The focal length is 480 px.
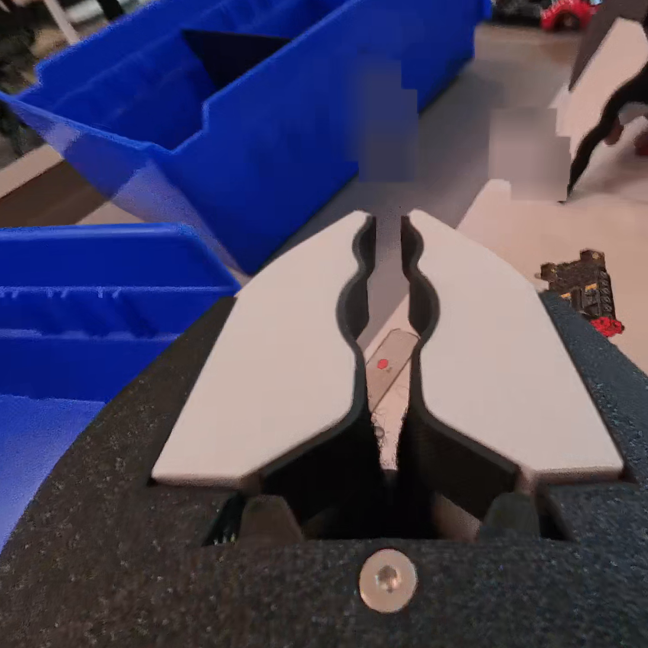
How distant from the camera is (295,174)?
0.896ft

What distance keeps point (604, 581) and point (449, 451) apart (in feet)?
0.080

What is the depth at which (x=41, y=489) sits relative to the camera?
0.073 m

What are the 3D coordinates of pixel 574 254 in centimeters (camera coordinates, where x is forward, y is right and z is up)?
(21.2, 12.1, 3.4)

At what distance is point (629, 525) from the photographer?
57 mm

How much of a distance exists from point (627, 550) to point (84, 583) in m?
0.062

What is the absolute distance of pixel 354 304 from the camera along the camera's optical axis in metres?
0.100

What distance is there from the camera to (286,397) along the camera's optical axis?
79mm

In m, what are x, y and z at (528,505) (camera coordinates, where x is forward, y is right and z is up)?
(0.061, 0.026, -0.022)

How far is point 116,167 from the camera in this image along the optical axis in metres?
0.263

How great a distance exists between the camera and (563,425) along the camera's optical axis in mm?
69

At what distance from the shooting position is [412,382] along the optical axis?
79 millimetres

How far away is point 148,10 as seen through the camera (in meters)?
0.361

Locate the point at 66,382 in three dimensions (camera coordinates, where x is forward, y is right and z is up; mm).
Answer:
(252, -118, -24)
